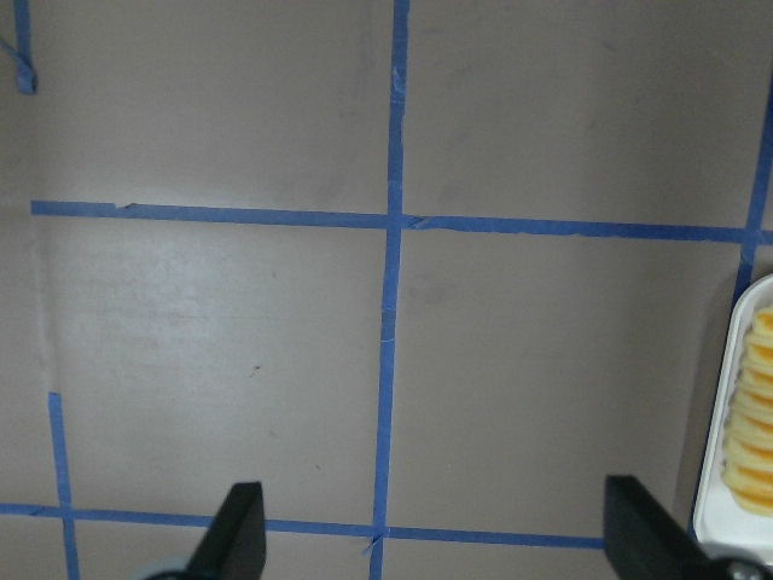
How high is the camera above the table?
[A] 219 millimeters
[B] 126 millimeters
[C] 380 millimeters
C
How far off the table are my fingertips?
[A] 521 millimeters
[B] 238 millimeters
B
